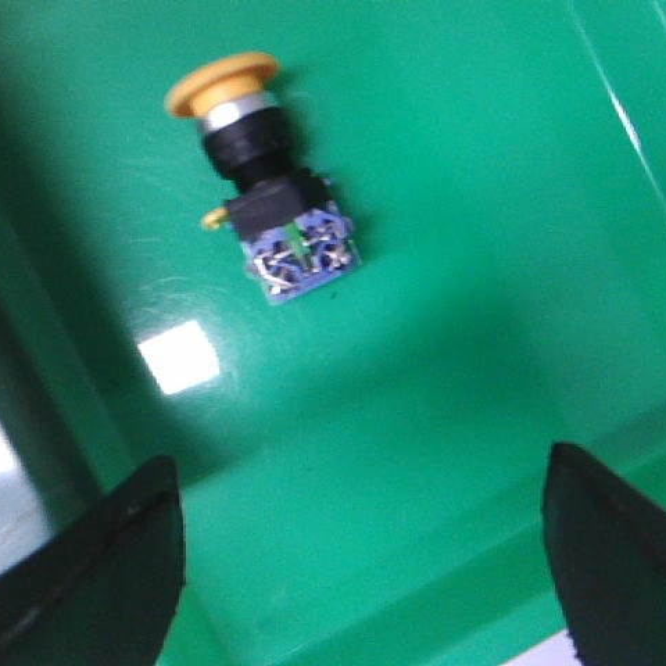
Determine whether the gripper is lined up with the bright green plastic tray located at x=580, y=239 to a tolerance of 0.05 meters. (yes/no)
=> no
How far should I advance the hand so its fingertips are level with the bright green plastic tray? Tell me briefly.
=> Roughly 0.15 meters ahead of the tips.
